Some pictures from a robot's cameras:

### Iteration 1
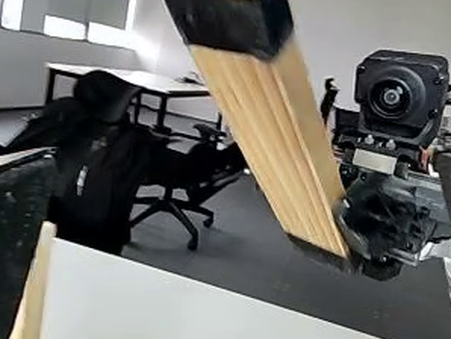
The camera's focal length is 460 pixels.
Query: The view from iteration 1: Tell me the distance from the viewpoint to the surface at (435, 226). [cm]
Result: 22.3

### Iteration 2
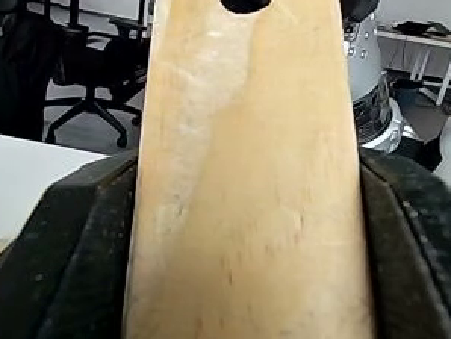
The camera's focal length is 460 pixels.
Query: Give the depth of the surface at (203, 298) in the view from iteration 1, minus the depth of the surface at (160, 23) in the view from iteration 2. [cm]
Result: 55.3
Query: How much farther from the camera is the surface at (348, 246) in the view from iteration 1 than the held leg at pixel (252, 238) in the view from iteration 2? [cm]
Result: 15.4
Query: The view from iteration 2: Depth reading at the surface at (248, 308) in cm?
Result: 6.9
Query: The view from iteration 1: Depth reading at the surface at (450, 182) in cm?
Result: 8.8
